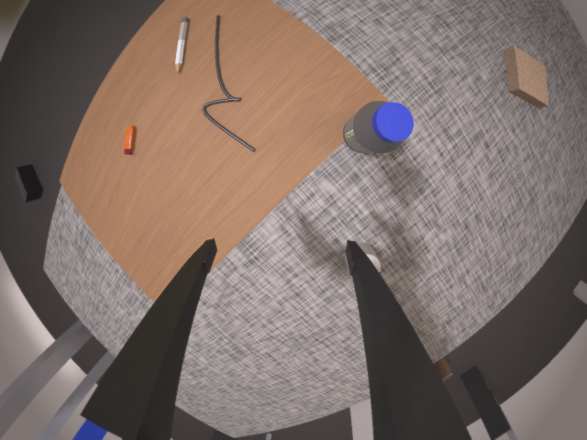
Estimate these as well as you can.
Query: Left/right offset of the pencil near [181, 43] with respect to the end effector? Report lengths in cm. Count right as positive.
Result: -14.8
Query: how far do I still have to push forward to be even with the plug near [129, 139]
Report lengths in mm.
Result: 180
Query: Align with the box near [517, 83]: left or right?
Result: right
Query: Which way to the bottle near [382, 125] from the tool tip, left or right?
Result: right
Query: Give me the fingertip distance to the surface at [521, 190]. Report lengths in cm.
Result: 40.9
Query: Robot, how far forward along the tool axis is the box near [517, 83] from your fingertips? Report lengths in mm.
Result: 168
